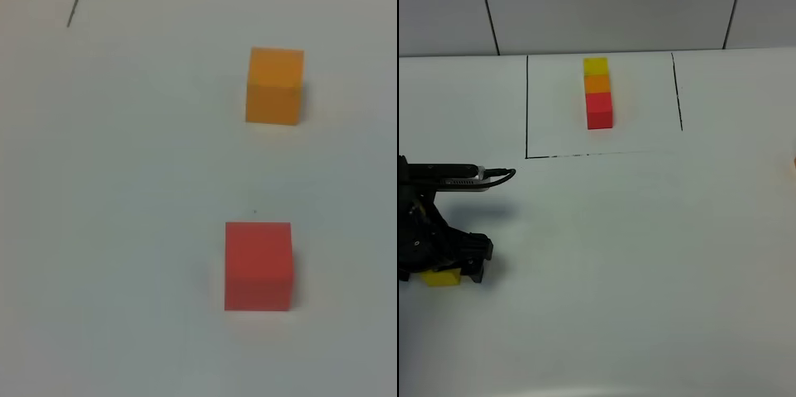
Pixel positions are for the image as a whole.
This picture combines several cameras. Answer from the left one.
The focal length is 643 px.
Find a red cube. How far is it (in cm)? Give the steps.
Position in the image: (256, 264)
Edge pixels: (259, 222), (259, 310)
Size in pixels = 310 − 222 = 88 px
Actual size ≈ 5.4 cm
Distance = focal length × actual size ÷ size in pixels = 643 × 5.4 ÷ 88 = 39.5 cm
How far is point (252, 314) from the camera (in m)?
0.399
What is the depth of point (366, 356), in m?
0.384
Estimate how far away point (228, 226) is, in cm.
39.1
